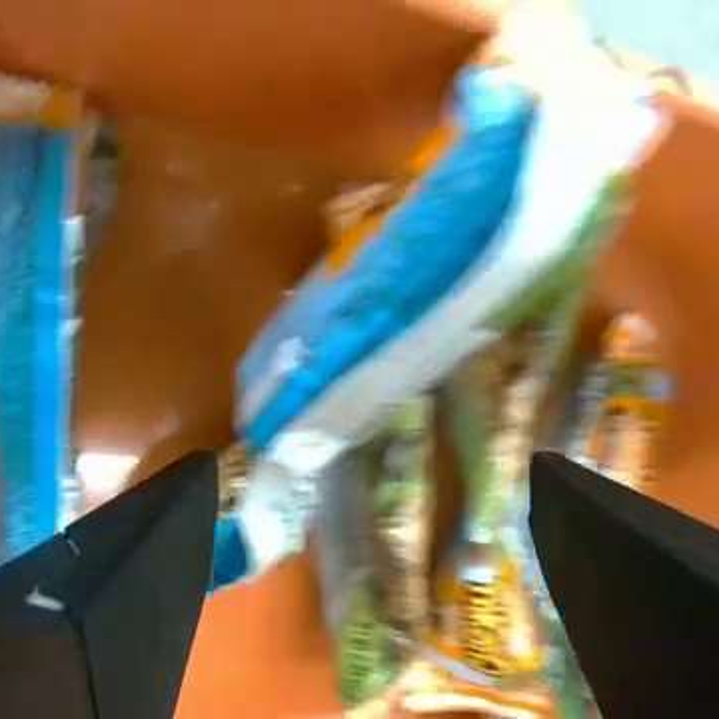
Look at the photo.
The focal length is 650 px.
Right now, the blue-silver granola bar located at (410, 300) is 0.032 m from the gripper tips.
